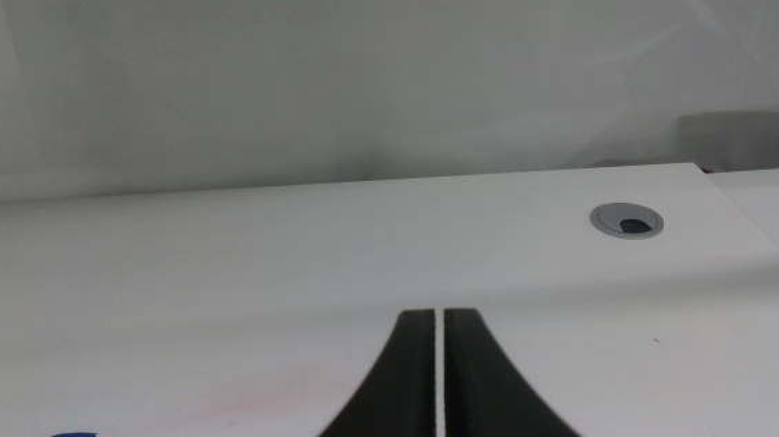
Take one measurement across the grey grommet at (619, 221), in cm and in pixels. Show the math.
Actual span ~ 6.0 cm
Endpoints: (591, 221), (663, 221)
Span in the image = 663 - 591 = 72 px
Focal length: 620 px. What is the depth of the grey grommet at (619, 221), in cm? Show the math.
Depth = focal length * actual span / span in the image = 620 * 6.0 / 72 = 51.7 cm
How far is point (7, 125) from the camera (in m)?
0.56
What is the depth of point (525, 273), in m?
0.47
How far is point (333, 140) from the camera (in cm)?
61.3
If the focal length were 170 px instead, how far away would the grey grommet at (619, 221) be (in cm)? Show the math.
Depth = focal length * actual span / span in the image = 170 * 6.0 / 72 = 14.2 cm
